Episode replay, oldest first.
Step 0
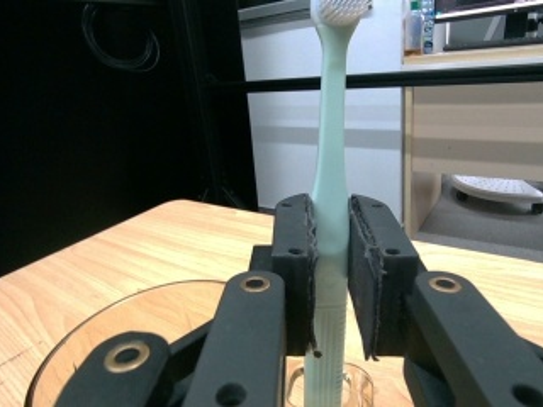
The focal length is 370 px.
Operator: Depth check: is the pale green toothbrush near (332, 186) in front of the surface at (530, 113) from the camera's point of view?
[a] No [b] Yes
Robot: b
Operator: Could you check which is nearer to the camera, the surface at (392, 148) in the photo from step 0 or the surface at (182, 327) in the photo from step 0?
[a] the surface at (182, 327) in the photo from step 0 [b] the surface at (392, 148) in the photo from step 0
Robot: a
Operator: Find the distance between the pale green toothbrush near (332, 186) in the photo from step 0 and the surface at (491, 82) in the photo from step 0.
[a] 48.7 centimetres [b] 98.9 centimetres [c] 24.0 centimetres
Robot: b
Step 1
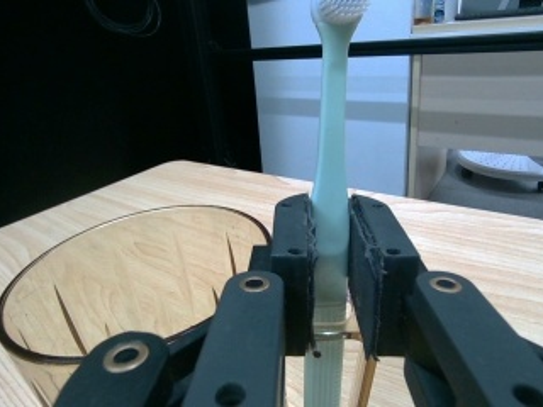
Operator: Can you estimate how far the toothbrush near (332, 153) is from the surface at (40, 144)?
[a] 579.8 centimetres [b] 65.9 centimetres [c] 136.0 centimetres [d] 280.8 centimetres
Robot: c
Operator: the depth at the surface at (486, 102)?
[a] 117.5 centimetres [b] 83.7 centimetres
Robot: a
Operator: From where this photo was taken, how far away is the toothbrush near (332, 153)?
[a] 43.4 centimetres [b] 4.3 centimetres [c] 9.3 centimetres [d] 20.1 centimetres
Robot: c
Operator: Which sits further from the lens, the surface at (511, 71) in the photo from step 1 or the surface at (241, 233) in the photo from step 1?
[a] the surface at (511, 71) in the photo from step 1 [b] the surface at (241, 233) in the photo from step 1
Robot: a
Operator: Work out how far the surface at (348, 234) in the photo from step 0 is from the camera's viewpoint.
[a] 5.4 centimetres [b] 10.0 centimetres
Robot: b
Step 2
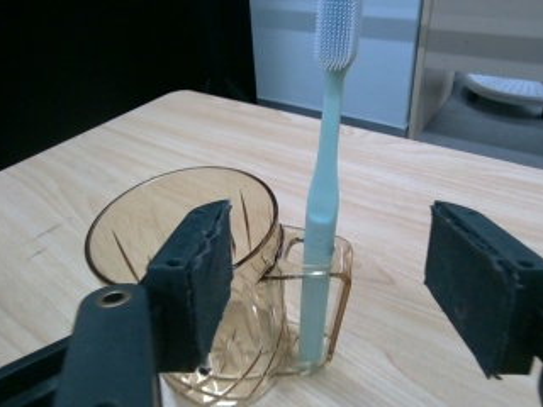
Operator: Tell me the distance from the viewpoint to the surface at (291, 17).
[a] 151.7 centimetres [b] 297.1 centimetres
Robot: a
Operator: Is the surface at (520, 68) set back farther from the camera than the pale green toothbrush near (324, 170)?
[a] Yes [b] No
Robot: a
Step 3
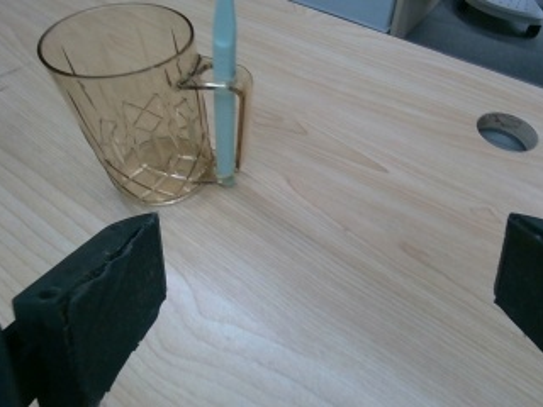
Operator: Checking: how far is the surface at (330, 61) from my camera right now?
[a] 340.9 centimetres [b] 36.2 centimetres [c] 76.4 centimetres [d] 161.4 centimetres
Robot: b
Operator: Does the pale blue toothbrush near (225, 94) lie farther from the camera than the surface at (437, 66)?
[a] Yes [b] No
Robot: b
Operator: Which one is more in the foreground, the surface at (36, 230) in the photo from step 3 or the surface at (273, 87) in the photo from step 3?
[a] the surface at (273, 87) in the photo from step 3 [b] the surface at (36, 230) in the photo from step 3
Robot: b
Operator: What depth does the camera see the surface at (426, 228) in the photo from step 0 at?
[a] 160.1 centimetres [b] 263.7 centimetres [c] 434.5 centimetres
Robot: a
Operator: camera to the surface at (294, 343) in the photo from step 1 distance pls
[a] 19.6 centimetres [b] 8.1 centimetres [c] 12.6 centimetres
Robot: b
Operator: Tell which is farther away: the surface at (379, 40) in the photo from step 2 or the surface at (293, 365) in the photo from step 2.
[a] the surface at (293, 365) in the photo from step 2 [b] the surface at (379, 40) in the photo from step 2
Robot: b
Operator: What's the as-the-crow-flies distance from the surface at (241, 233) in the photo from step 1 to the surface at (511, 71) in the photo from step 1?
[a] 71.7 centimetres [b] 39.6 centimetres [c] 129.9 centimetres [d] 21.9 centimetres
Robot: c
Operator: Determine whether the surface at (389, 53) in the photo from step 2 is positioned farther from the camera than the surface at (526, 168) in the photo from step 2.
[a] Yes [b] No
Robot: a
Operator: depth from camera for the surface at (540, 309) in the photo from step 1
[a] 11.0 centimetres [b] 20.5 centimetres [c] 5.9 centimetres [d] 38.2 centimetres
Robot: b
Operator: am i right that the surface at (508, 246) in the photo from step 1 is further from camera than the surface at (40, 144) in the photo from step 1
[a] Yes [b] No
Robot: b
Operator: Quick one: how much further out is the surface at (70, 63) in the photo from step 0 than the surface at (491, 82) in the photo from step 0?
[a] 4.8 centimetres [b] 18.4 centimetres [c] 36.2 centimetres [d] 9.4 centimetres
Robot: c
